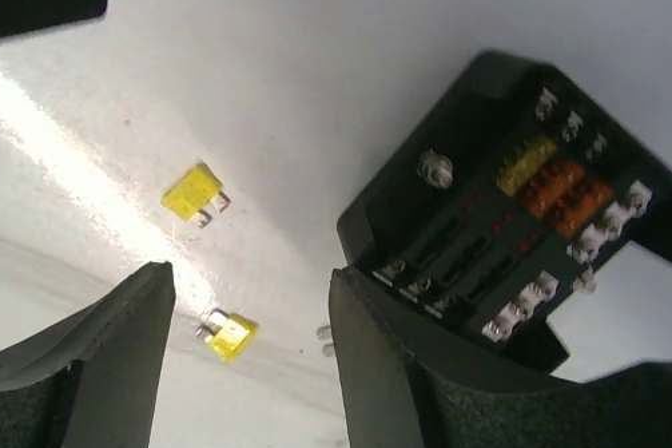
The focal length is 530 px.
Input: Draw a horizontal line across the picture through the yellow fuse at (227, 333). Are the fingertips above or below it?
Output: Above
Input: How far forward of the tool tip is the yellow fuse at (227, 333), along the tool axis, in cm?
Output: 1.7
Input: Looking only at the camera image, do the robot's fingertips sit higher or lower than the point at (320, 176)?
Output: Lower
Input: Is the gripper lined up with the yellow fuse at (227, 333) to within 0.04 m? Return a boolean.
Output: False
